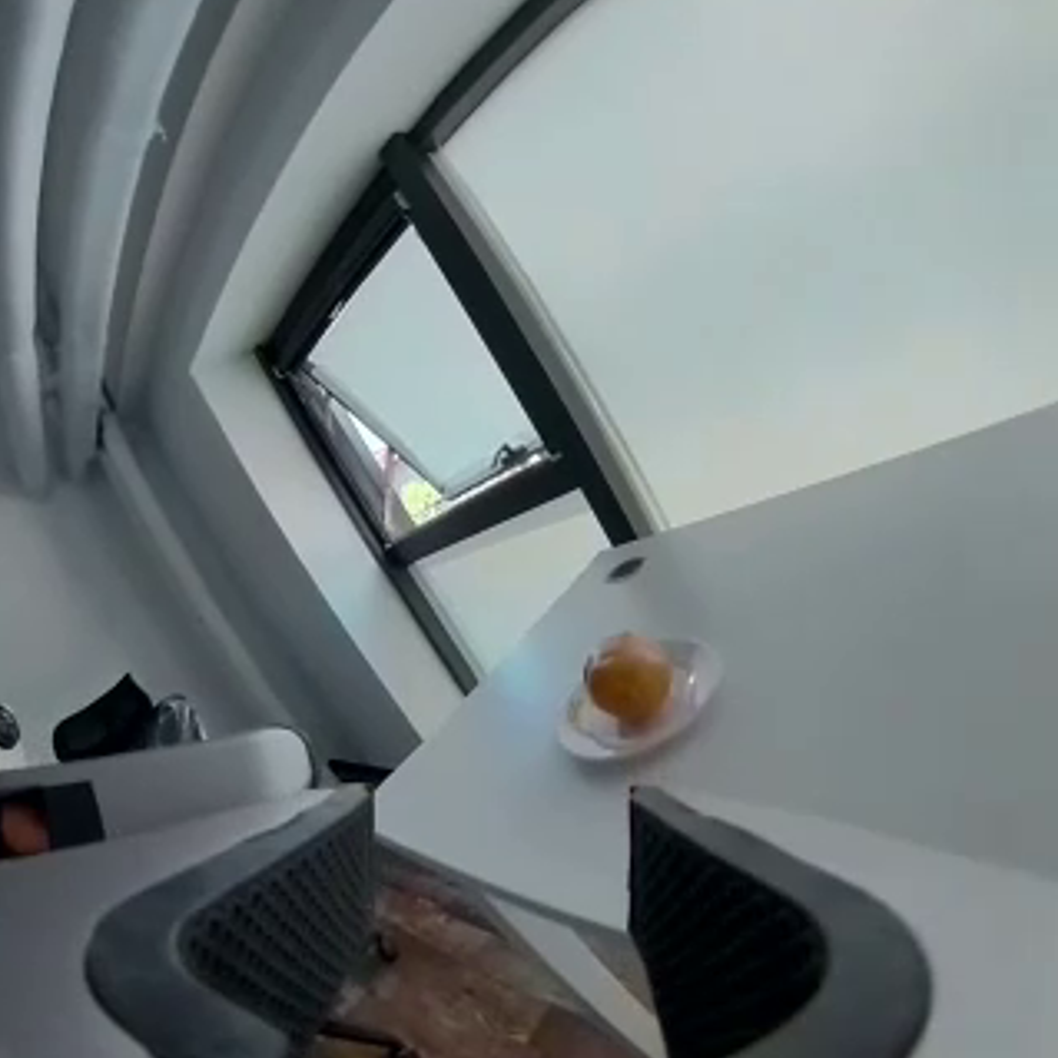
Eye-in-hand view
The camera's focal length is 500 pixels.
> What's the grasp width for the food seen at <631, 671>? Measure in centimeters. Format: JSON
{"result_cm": 7}
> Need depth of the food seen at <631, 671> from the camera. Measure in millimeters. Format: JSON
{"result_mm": 367}
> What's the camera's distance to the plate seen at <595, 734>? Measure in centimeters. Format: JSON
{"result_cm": 40}
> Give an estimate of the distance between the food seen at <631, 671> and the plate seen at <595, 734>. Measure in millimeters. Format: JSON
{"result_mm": 74}
